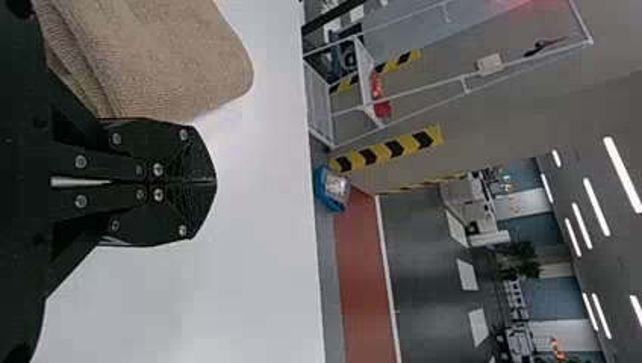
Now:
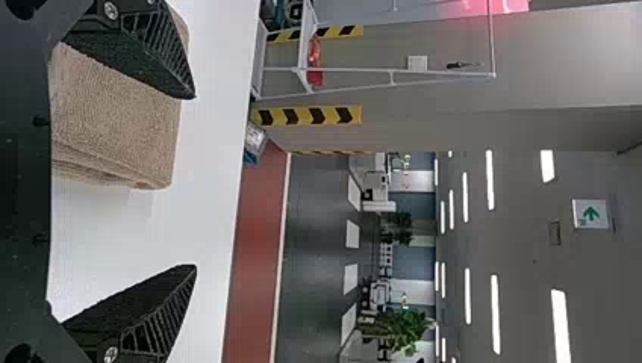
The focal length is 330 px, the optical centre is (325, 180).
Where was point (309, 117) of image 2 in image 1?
[387, 151]
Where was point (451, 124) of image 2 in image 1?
[553, 115]
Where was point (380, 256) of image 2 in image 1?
[508, 296]
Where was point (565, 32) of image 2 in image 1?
out of view
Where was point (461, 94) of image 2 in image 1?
[553, 78]
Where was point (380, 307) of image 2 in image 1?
[526, 359]
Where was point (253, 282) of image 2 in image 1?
[368, 340]
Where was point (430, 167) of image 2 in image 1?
[538, 183]
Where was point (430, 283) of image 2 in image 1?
[584, 322]
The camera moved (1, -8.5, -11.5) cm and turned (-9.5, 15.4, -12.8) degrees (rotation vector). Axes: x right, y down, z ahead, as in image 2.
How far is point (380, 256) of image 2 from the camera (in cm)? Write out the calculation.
Same point in image 1: (508, 296)
Lens distortion: small
Corrected for the turn = (508, 296) rotated by (9.5, -15.4, 12.8) degrees = (380, 253)
Shift in y = 253 - 256 = -3 px, too small to triangulate
Depth by eye ≈ 1232.5 cm
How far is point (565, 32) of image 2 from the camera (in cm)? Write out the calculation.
Same point in image 1: out of view, so can't triangulate
Depth by eye ≈ 200.1 cm
